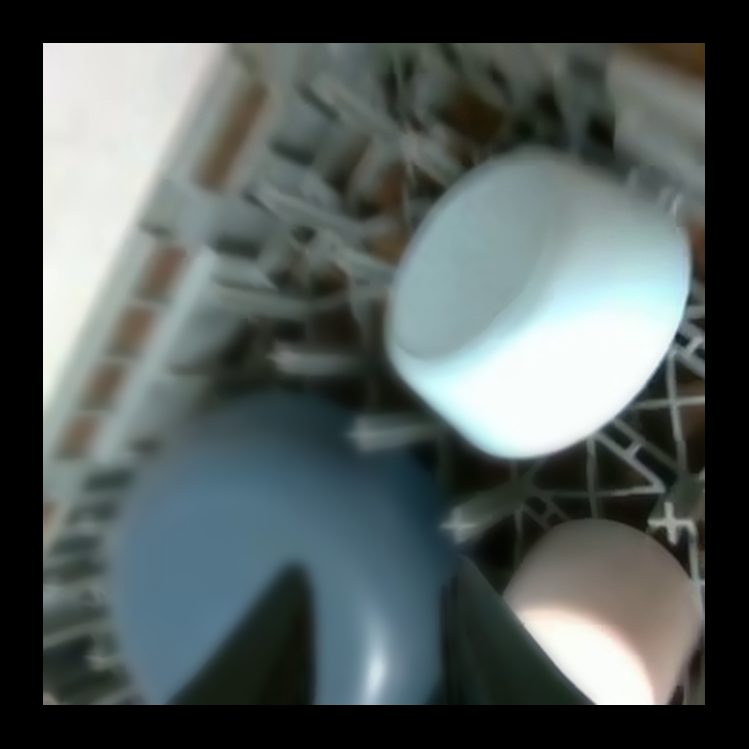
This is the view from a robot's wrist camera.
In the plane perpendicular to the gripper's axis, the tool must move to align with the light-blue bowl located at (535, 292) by 0.054 m to the right and 0.015 m up.
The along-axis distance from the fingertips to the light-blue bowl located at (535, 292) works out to 0.122 m.
